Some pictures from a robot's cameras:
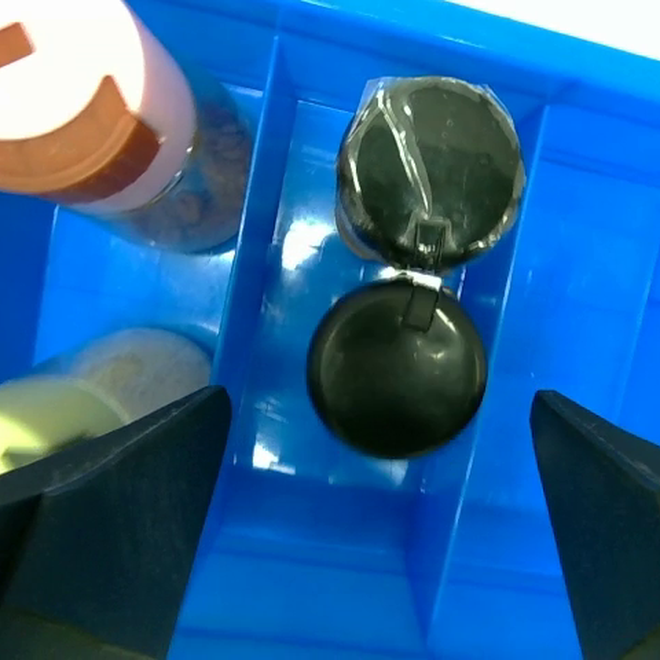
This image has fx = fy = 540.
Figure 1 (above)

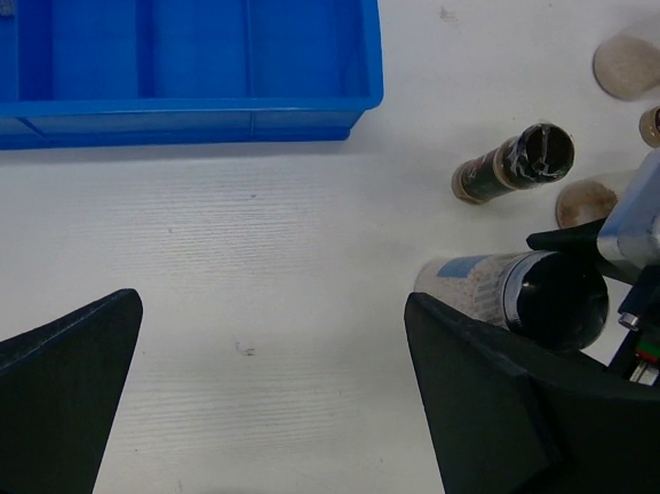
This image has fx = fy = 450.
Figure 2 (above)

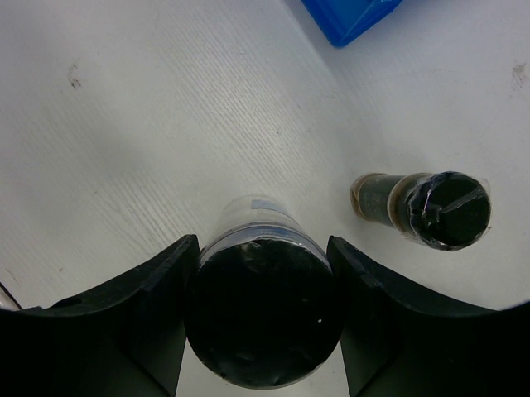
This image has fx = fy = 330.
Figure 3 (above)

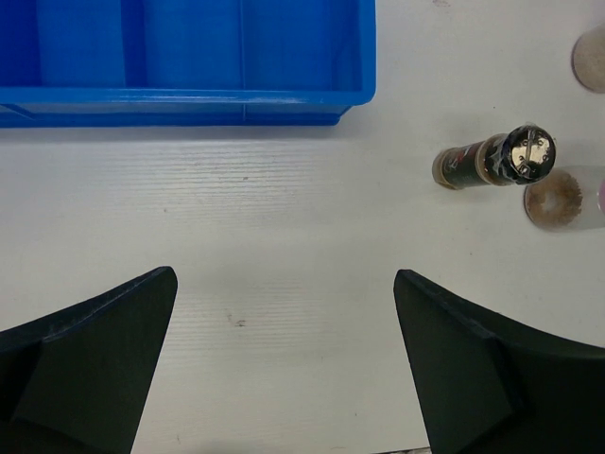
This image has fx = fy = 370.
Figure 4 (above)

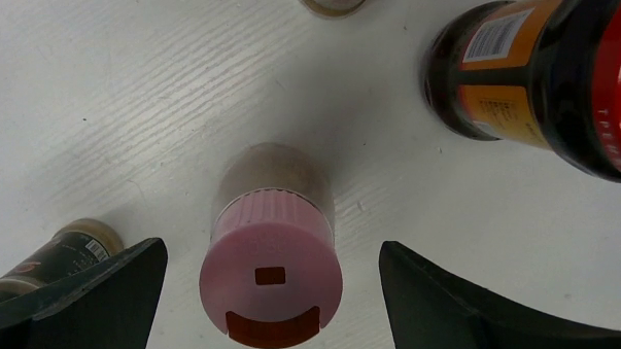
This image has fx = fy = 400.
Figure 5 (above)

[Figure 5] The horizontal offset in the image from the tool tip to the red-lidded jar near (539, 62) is 0.078m right.
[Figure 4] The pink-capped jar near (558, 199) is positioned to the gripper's right.
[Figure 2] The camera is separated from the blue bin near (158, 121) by 0.325m.
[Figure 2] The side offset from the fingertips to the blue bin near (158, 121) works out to 0.091m left.
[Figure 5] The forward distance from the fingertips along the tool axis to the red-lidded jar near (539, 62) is 0.023m.
